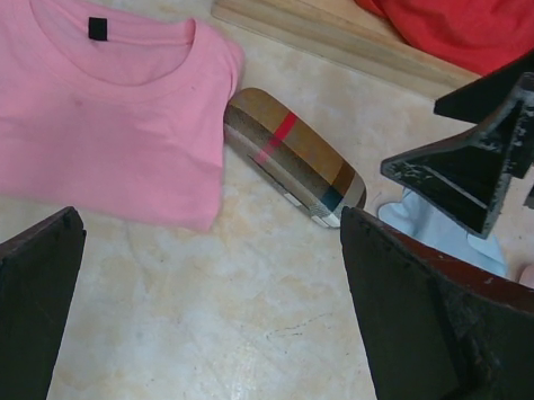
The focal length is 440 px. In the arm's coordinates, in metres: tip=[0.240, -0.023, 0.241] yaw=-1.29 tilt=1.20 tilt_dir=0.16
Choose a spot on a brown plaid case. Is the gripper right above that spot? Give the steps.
Brown plaid case: at (302, 167)
Where the gripper would land: (131, 269)
Offset right in the image ≈ 0.140 m
Offset up in the image ≈ 0.088 m
Image right, in the arm's axes = (cos(yaw), sin(yaw)) = (cos(-1.29), sin(-1.29)) = (0.277, -0.961)
Image up, in the arm's axes = (-sin(yaw), cos(yaw)) = (0.961, 0.277)
Move = offset right × image right + offset up × image up = 0.140 × (0.277, -0.961) + 0.088 × (0.961, 0.277) = (0.123, -0.110) m
Target = tip + move = (0.240, -0.023) + (0.123, -0.110) = (0.363, -0.133) m
Length of the move = √(0.123² + (-0.110)²) = 0.165 m
Lined up (within 0.02 m)? 0.165 ≥ 0.02, so no
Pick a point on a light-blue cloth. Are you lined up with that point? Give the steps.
Light-blue cloth: at (412, 215)
Where the gripper would land: (131, 269)
Offset right in the image ≈ 0.284 m
Offset up in the image ≈ 0.060 m
Image right, in the arm's axes = (cos(yaw), sin(yaw)) = (cos(-1.29), sin(-1.29)) = (0.277, -0.961)
Image up, in the arm's axes = (-sin(yaw), cos(yaw)) = (0.961, 0.277)
Move = offset right × image right + offset up × image up = 0.284 × (0.277, -0.961) + 0.060 × (0.961, 0.277) = (0.136, -0.256) m
Target = tip + move = (0.240, -0.023) + (0.136, -0.256) = (0.376, -0.279) m
Length of the move = √(0.136² + (-0.256)²) = 0.290 m
Lined up (within 0.02 m)? 0.290 ≥ 0.02, so no
